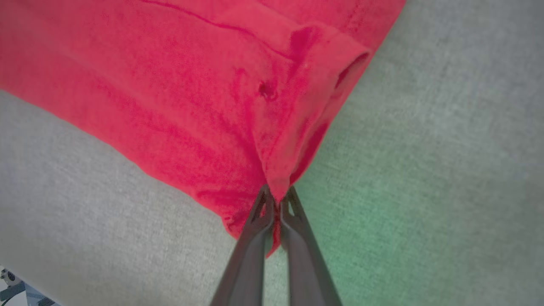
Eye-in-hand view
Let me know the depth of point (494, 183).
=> 9.1 centimeters
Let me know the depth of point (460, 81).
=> 9.2 centimeters
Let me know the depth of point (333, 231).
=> 10.5 centimeters
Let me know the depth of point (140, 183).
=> 12.1 centimeters
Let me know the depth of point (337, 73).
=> 8.3 centimeters
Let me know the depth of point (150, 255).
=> 12.6 centimeters
